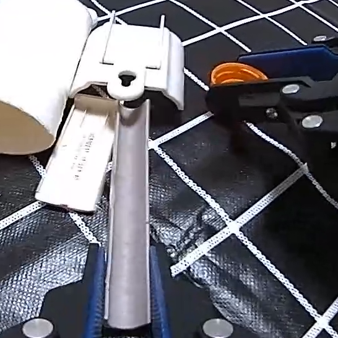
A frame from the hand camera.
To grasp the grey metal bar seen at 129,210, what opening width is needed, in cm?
1.5 cm.
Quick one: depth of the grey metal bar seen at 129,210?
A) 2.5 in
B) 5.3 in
B
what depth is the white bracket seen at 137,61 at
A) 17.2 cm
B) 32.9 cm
A
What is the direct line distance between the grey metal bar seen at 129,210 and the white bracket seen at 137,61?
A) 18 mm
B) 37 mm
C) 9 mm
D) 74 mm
D
